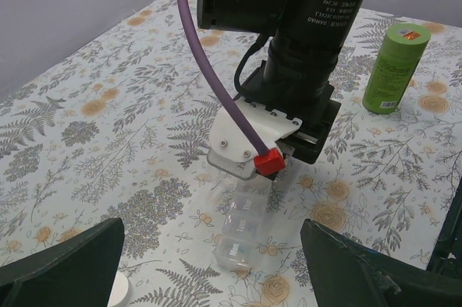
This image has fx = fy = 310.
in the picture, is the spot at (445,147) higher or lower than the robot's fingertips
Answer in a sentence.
In the picture, the spot at (445,147) appears higher than the robot's fingertips.
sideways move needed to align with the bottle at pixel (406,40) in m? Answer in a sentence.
I'd say 0.226 meters to the right.
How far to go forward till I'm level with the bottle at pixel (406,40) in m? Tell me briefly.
0.286 meters more.
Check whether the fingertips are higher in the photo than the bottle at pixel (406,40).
No.
